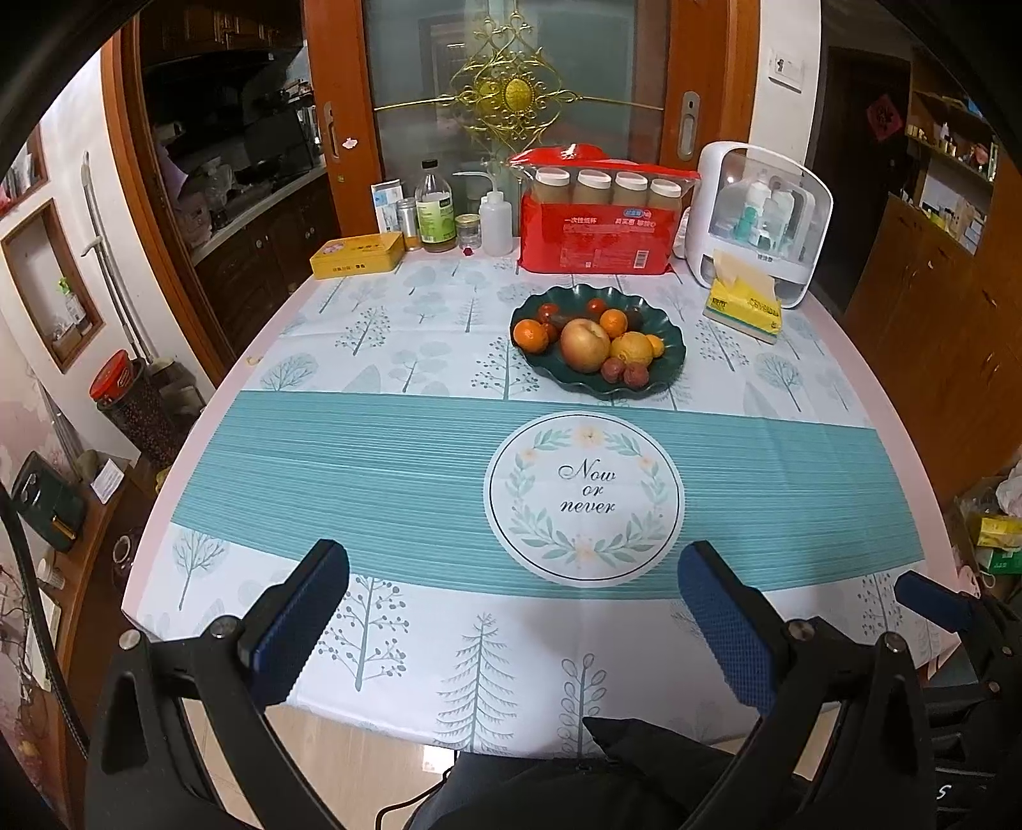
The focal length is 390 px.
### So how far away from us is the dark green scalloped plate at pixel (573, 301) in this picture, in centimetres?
~58 cm

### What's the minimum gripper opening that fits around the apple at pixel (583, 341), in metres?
~0.06 m

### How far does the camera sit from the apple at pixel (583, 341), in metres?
~0.44 m

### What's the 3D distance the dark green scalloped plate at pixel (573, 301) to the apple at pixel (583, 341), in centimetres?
~16 cm

